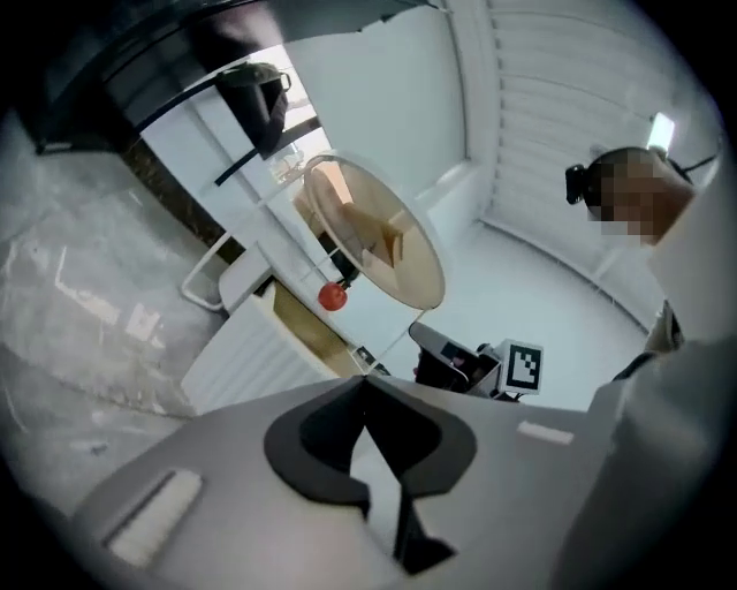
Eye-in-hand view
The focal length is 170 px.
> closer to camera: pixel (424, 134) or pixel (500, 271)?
Pixel (424, 134)
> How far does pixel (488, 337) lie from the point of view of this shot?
Approx. 175cm
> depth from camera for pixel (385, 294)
Approx. 170cm
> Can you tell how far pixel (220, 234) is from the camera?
Approx. 58cm
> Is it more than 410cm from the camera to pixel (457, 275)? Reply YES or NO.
NO
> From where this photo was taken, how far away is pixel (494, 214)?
Approx. 235cm
